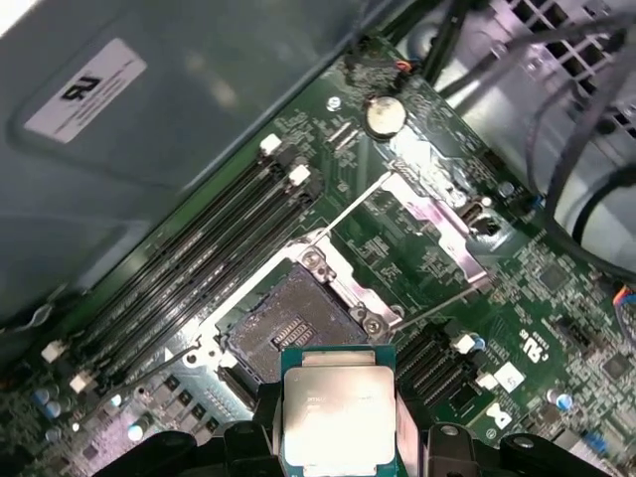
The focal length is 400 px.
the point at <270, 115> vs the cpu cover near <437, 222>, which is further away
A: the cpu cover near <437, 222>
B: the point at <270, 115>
B: the point at <270, 115>
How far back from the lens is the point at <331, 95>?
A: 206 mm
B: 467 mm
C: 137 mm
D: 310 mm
A: 206 mm
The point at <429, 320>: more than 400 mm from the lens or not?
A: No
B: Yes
A: No
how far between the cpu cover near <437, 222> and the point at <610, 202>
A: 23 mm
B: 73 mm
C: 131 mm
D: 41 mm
C: 131 mm
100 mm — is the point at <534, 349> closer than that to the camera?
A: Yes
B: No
B: No
